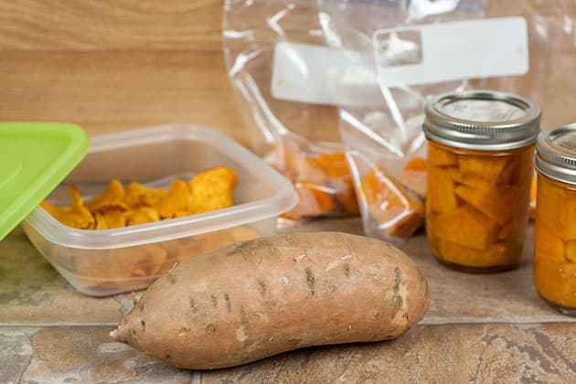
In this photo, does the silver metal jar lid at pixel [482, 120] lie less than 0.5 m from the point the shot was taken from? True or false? false
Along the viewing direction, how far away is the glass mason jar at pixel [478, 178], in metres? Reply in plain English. The z-distance from the camera to the glass mason jar at pixel [478, 178] is 0.803 m.
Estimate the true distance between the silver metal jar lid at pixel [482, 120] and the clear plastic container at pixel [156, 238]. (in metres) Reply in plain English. The real-world distance between the silver metal jar lid at pixel [482, 120] and the clear plastic container at pixel [156, 238] is approximately 0.215 m.
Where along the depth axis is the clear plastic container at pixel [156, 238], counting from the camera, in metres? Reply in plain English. Relative to the camera, the clear plastic container at pixel [156, 238] sits at a depth of 0.802 m.
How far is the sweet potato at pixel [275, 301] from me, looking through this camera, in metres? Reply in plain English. From the viewpoint of this photo, the sweet potato at pixel [275, 301] is 0.720 m away.
